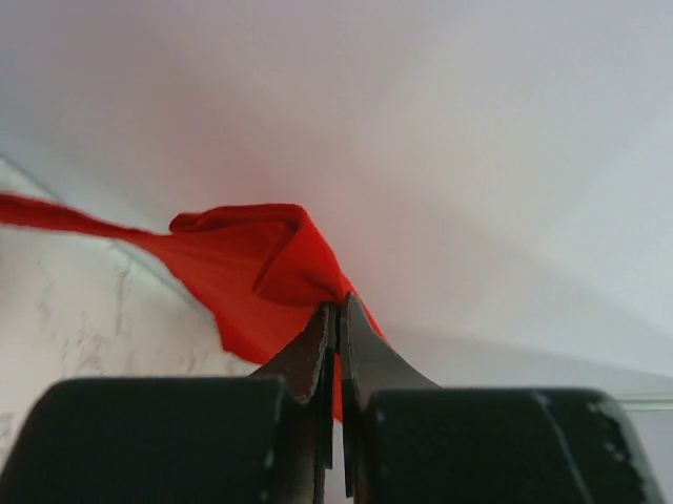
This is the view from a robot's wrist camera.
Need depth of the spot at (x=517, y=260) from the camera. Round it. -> 50 centimeters.
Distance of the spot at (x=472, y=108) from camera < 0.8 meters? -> Yes.
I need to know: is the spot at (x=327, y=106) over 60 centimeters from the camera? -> No.
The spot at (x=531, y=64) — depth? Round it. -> 30 centimeters.
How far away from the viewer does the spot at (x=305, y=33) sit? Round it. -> 30 centimeters.
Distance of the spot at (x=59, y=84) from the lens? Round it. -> 35 centimeters.
